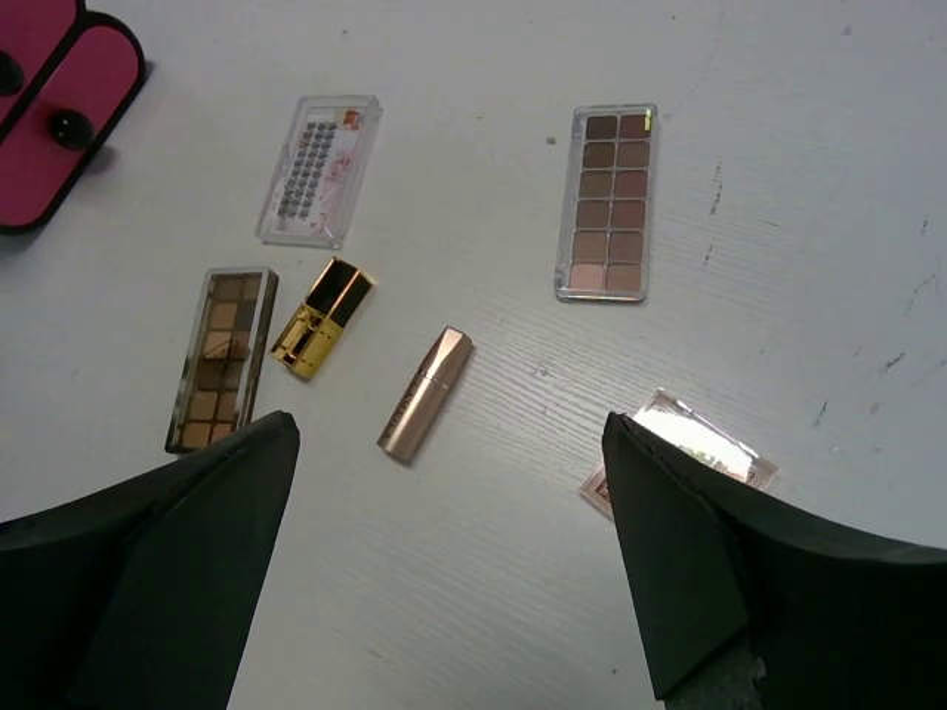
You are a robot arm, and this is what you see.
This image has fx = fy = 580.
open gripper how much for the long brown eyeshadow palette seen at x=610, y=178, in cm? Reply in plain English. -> From the image, the width of the long brown eyeshadow palette seen at x=610, y=178 is estimated at 5 centimetres.
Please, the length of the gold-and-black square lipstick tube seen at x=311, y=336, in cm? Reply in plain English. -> The true length of the gold-and-black square lipstick tube seen at x=311, y=336, not its pixel size, is 7 centimetres.
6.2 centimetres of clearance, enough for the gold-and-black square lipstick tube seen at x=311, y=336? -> Yes
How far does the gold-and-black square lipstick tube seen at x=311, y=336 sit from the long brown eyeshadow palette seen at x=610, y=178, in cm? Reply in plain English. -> The direct distance between the long brown eyeshadow palette seen at x=610, y=178 and the gold-and-black square lipstick tube seen at x=311, y=336 works out to 21 centimetres.
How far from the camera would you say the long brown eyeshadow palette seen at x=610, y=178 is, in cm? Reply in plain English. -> The long brown eyeshadow palette seen at x=610, y=178 appears at a camera distance of 36 centimetres.
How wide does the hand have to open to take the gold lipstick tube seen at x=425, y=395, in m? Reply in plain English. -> A gripper closing on the gold lipstick tube seen at x=425, y=395 needs an opening of about 0.02 metres.
